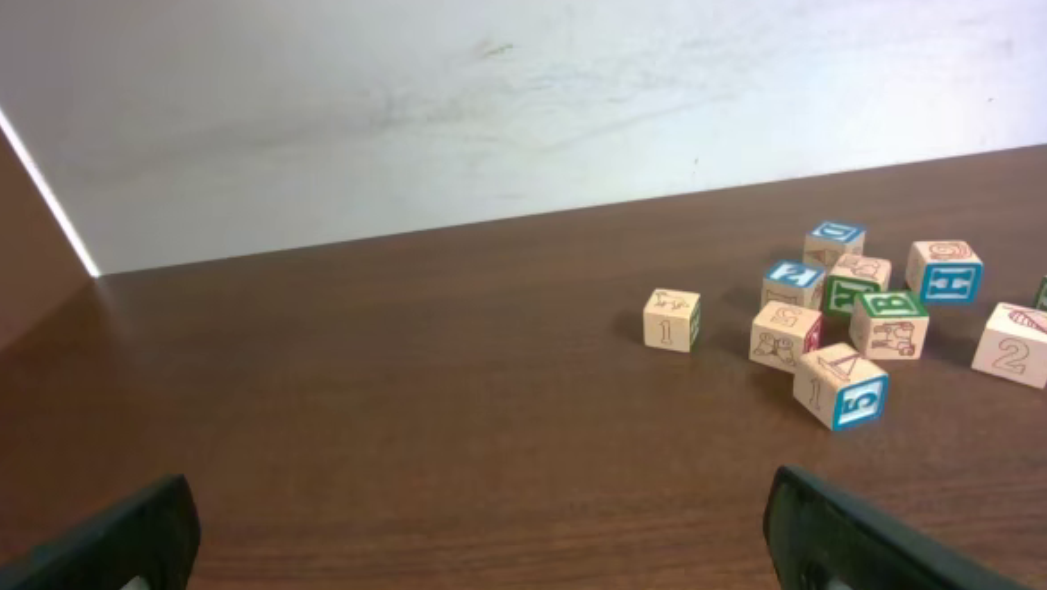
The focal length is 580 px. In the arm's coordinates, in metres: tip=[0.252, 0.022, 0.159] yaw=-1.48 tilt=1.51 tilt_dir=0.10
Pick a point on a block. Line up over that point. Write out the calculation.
Block: at (838, 381)
Where the gripper would land: below the image
Error right in the image ≈ 0.162 m
Error up in the image ≈ 0.170 m
Image right, in the arm's axes = (cos(yaw), sin(yaw)) = (cos(-1.48), sin(-1.48)) = (0.091, -0.996)
Image up, in the arm's axes = (-sin(yaw), cos(yaw)) = (0.996, 0.091)
Move = error right · image right + error up · image up = 0.162 · (0.091, -0.996) + 0.170 · (0.996, 0.091) = (0.184, -0.146) m
New position = tip + move = (0.252, 0.022) + (0.184, -0.146) = (0.436, -0.124) m
Length of the move = √(0.184² + (-0.146)²) = 0.235 m
Lined up before moving (within 0.02 m)? 0.235 ≥ 0.02, so no
